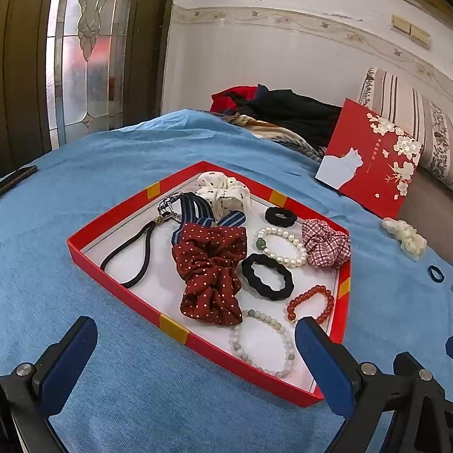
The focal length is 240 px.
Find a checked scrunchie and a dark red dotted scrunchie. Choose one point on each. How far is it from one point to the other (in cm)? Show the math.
Checked scrunchie: pixel (326, 243), depth ≈ 24.9 cm
Dark red dotted scrunchie: pixel (210, 273), depth ≈ 18.4 cm
Offset across the image ≈ 14.6 cm
Depth offset = 24.9 - 18.4 = 6.5 cm
Total distance = √(offset across the image² + depth offset²) = √(14.6² + 6.5²) = 16.0 cm
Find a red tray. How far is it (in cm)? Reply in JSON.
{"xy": [129, 294], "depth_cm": 17.4}
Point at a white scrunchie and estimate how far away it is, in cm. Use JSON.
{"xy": [224, 193], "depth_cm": 27.2}
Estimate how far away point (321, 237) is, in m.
0.267
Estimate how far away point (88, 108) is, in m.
0.731
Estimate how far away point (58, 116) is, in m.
0.641
